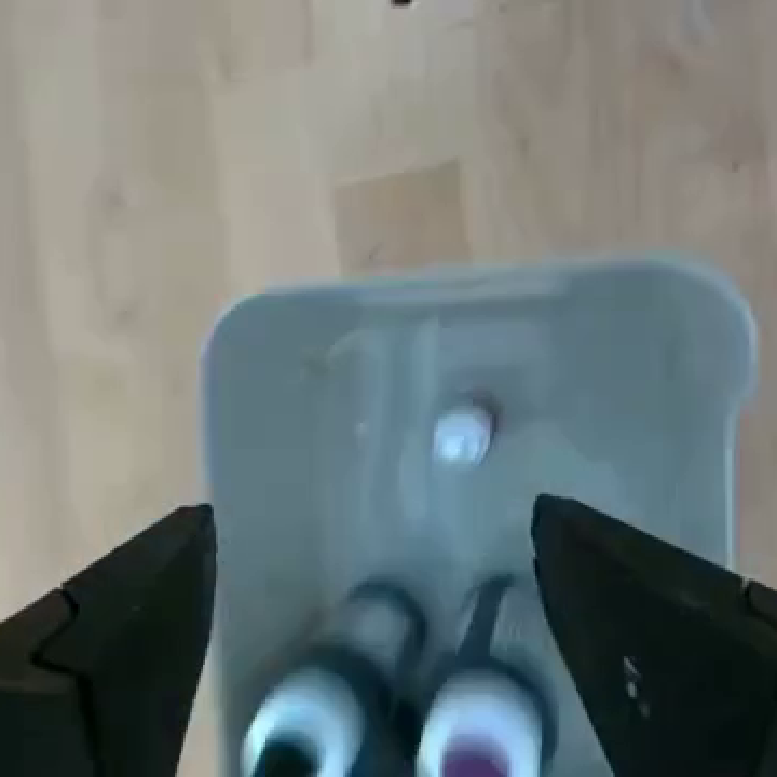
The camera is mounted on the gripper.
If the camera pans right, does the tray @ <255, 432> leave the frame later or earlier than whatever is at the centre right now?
earlier
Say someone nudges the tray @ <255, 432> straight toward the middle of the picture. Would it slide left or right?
right
